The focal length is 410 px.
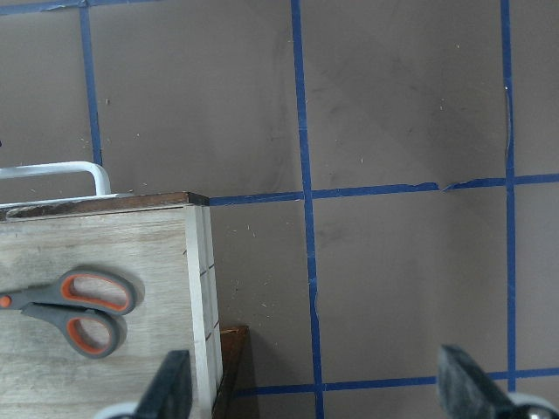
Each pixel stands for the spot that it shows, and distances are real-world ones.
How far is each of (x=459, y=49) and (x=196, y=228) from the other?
0.363 m

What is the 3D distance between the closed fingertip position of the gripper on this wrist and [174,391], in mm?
58

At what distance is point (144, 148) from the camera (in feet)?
1.560

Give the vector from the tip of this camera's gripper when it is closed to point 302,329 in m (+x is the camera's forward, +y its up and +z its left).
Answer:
(0.333, -0.086, -0.015)

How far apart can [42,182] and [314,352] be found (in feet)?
1.260

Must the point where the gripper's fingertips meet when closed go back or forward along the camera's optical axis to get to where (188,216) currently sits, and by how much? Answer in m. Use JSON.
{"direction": "forward", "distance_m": 0.157}

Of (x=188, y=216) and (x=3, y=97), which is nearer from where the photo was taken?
(x=188, y=216)

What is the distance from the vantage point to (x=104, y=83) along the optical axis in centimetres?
46.9

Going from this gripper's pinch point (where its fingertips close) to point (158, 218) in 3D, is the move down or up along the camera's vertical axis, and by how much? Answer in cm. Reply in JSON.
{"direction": "up", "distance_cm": 5.1}

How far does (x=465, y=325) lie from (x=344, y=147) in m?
0.260

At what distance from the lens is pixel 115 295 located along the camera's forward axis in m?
0.365

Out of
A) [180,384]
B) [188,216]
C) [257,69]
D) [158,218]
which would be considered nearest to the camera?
[180,384]

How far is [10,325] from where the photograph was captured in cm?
36.9

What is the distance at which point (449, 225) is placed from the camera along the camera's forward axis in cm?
48.0

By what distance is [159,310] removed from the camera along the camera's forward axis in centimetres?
36.6

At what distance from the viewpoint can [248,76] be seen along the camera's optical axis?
1.528ft

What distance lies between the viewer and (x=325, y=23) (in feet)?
1.507

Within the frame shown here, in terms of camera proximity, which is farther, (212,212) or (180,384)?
(212,212)

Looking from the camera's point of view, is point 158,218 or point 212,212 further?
point 212,212

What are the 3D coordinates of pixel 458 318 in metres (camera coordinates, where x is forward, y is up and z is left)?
(0.490, -0.130, -0.215)

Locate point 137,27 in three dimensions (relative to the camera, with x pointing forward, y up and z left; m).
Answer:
(0.462, 0.210, 0.163)

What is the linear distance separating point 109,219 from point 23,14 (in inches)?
11.57

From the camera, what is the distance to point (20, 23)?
46.3cm

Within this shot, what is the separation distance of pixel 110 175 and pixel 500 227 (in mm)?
466

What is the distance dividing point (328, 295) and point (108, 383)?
0.252 metres

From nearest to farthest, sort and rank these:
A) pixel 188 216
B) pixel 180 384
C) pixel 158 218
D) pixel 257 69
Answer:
pixel 180 384 < pixel 188 216 < pixel 158 218 < pixel 257 69

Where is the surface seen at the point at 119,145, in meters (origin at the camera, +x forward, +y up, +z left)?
(0.476, 0.077, 0.189)
